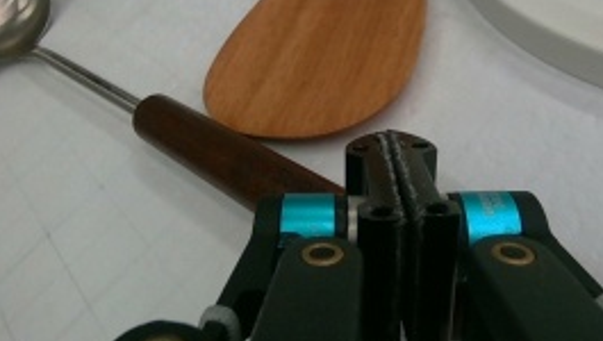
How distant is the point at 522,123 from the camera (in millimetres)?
127

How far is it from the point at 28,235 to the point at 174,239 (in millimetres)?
64

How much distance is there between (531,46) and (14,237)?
0.184 metres

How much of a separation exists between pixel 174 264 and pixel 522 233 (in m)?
0.104

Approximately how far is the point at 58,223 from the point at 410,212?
14.4cm

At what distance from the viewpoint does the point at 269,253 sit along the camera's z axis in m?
0.077

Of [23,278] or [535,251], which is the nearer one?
[535,251]

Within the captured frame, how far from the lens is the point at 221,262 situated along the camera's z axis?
0.465ft

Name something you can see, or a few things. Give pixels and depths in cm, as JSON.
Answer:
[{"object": "dark brown wooden handle", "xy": [226, 155], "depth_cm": 13.7}]

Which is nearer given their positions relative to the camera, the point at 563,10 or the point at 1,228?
the point at 563,10

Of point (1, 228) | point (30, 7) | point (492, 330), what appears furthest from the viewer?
point (30, 7)

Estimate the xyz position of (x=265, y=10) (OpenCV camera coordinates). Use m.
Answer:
(-0.014, -0.061, 0.188)

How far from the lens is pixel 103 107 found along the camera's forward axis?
0.680ft

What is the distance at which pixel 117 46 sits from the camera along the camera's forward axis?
23.1cm

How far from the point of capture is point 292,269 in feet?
0.213

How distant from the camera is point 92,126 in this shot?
20.3cm

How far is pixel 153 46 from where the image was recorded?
21.9 cm

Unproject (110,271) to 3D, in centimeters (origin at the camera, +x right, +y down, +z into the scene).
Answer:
(-5.8, 3.1, 15.6)
